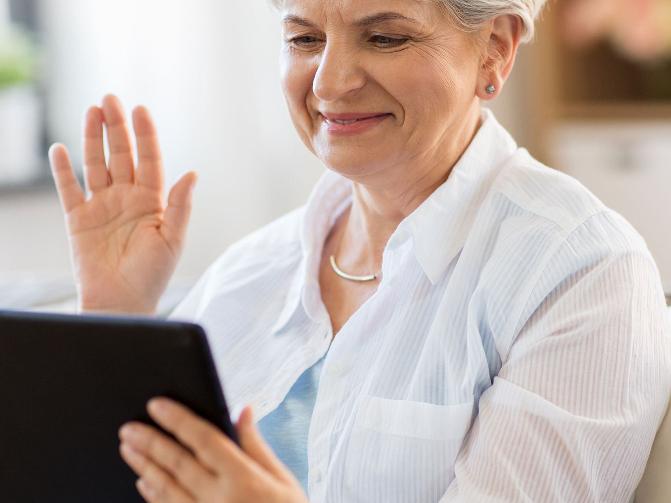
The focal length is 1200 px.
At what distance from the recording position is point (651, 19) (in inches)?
125

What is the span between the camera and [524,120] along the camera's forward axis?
3.51 metres

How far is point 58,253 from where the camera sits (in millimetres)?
2777

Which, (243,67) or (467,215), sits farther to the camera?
(243,67)

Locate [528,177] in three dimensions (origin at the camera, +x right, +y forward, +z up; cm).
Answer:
(19, 120, 7)

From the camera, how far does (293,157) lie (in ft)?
9.52

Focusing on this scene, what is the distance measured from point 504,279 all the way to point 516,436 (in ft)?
0.53

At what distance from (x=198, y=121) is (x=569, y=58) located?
3.90 ft

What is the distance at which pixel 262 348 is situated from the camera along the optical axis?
4.38 feet

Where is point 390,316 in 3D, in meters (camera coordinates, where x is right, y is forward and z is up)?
(0.05, 1.20, -0.07)

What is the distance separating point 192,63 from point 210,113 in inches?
4.9

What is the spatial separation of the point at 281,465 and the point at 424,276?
0.38 metres

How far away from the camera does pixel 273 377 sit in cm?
129

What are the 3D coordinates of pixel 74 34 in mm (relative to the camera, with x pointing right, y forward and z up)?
(-623, 2827, 516)

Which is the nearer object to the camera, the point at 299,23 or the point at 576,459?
the point at 576,459

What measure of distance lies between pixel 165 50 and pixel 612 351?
1.93 m

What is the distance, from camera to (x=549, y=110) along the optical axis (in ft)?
11.0

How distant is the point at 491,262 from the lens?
44.7 inches

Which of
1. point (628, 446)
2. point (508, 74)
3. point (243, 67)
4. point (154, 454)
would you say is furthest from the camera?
point (243, 67)

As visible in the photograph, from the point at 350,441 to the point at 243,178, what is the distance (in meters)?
1.73

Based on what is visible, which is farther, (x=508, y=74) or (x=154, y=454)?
(x=508, y=74)

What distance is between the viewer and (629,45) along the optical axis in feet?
10.6

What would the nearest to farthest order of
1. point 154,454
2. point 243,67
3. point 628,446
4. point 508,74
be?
point 154,454, point 628,446, point 508,74, point 243,67
